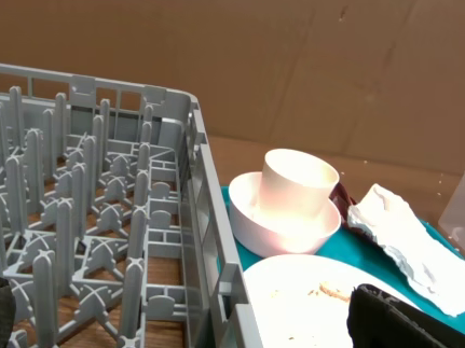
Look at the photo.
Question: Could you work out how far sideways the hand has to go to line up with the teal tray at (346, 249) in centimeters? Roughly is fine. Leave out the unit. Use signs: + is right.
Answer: 19

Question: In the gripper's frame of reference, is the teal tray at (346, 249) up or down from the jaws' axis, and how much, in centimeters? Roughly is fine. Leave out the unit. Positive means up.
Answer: -18

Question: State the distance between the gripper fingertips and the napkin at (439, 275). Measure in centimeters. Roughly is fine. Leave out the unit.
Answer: 37

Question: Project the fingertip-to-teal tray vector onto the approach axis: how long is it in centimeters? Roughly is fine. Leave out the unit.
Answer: 25

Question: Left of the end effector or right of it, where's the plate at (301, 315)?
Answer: right

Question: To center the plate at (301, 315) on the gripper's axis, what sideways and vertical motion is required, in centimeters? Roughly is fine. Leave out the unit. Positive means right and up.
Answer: [10, -17]

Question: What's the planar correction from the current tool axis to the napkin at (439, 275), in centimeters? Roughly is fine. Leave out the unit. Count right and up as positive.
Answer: [26, -17]

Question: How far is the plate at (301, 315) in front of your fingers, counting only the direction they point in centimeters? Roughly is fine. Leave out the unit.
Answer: 14

